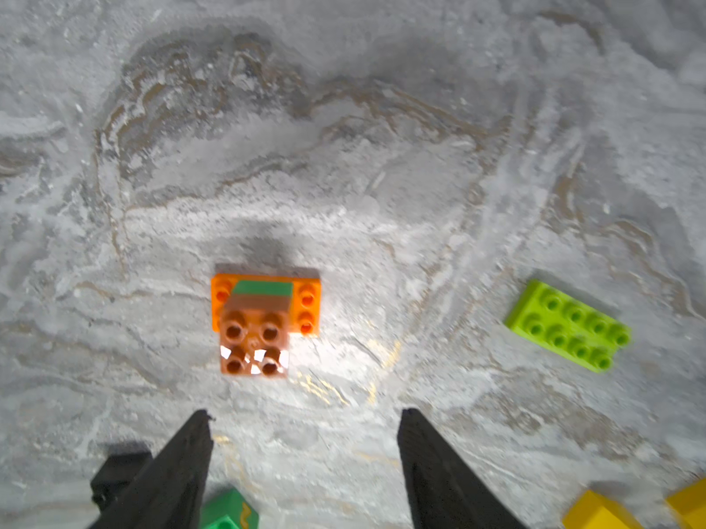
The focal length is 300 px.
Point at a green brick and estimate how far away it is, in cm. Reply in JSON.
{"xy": [550, 318], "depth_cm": 17.5}
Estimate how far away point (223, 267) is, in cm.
17.7
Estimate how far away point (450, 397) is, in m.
0.198
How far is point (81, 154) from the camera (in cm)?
16.3
